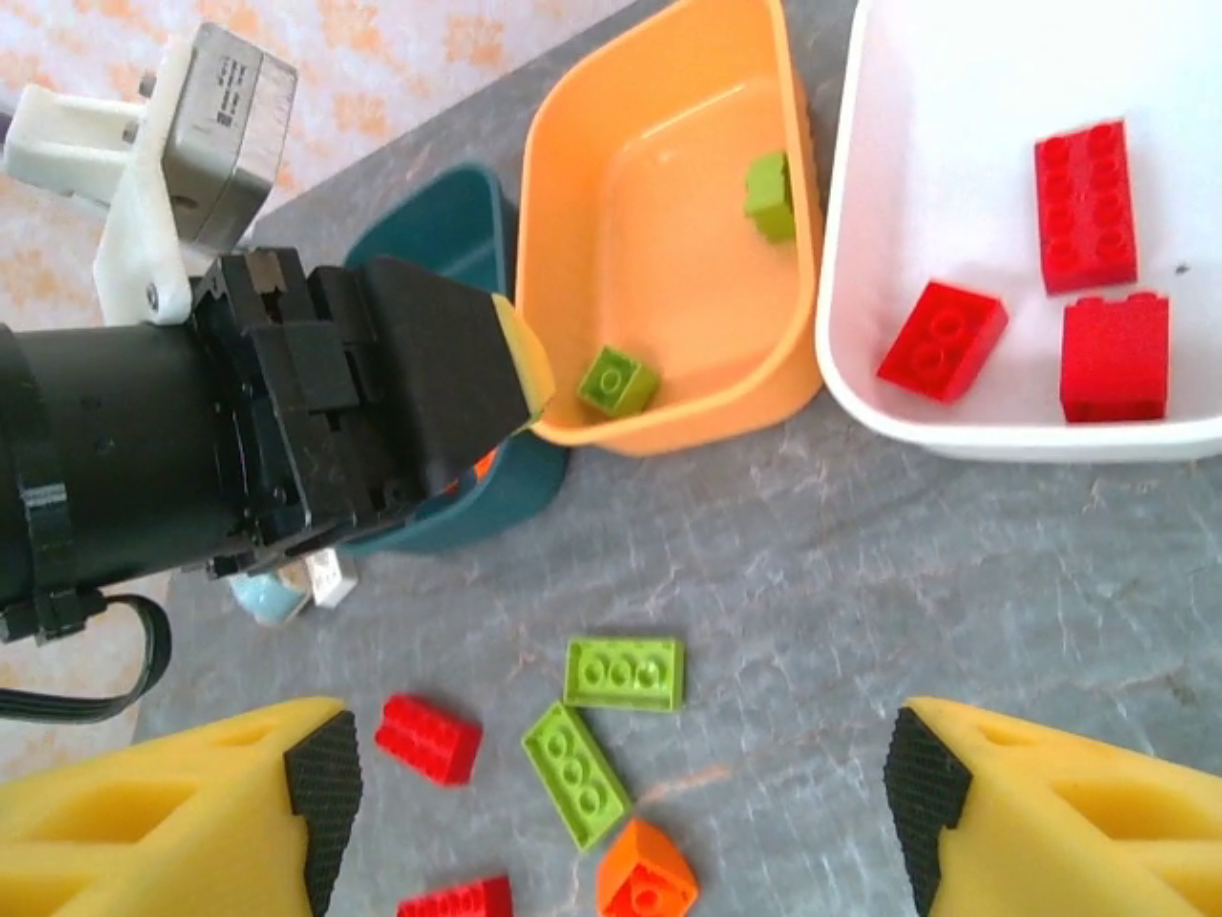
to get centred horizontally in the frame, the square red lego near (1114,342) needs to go left.
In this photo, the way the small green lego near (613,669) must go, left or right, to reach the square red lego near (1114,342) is right.
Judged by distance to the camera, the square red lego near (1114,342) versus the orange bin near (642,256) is closer.
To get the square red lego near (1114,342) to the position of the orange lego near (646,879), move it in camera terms 16.3 cm to the left, 21.9 cm down and 5.2 cm forward.
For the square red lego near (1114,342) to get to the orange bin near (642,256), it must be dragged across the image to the left.
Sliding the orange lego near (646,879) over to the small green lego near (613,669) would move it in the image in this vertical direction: up.
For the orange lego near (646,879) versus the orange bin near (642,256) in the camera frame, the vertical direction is down.
